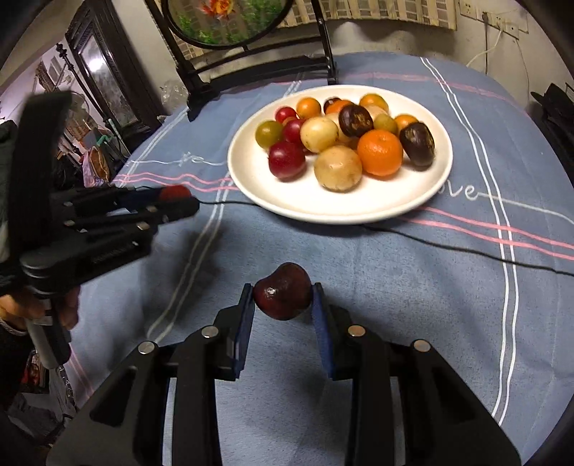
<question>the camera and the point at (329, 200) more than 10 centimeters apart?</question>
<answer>Yes</answer>
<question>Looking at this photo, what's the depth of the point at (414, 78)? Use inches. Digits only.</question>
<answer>11.2</answer>
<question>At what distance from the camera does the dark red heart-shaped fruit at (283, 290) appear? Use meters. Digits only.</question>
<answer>0.113</answer>
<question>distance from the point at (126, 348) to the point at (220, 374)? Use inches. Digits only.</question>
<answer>8.2</answer>
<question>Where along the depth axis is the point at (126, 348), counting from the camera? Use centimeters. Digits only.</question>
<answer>17.6</answer>
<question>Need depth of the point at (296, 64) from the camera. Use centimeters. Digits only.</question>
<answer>36.4</answer>
